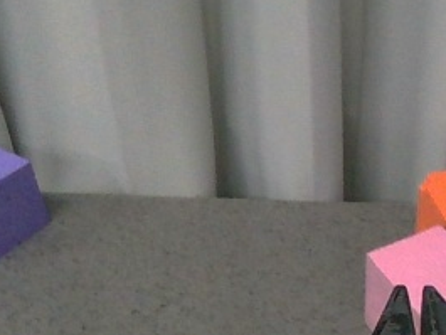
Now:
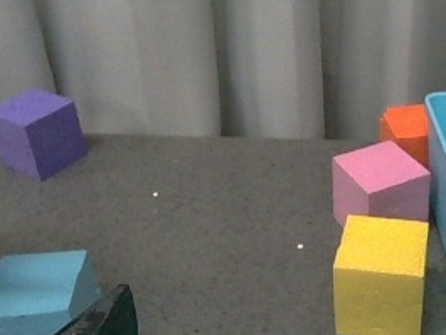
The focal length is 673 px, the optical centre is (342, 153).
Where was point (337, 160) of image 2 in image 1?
[372, 257]
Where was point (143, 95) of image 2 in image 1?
[120, 148]
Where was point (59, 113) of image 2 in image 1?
[10, 180]
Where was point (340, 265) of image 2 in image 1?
out of view
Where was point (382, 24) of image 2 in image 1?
[418, 62]
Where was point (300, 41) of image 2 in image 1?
[317, 85]
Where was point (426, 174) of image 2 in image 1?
out of view
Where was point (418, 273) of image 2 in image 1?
out of view
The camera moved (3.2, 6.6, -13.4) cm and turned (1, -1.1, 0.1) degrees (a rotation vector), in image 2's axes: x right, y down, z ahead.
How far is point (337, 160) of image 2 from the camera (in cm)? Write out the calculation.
Match in image 1: (372, 257)
Lens distortion: small
Without the rotation = (372, 257) rotated by (-1, 1.1, -0.1) degrees = (385, 269)
Parallax in y = 269 - 160 = 109 px
Pixels from centre = 269 - 153 = 116 px
Depth = (focal length * move down - pixels from centre * move ahead) / parallax = (673 * 6.6 - 116 * (-13.4)) / 109 = (4441.8 - (-1554.4)) / 109 = 5996.2 / 109 = 55.0 cm
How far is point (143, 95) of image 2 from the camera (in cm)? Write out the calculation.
Match in image 1: (120, 148)
Lens distortion: small
Without the rotation = (120, 148) rotated by (-1, 1.1, -0.1) degrees = (134, 160)
Parallax in y = 160 - 95 = 65 px
Pixels from centre = 160 - 153 = 7 px
Depth = (focal length * move down - pixels from centre * move ahead) / parallax = (673 * 6.6 - 7 * (-13.4)) / 65 = (4441.8 - (-93.8)) / 65 = 4535.6 / 65 = 69.8 cm
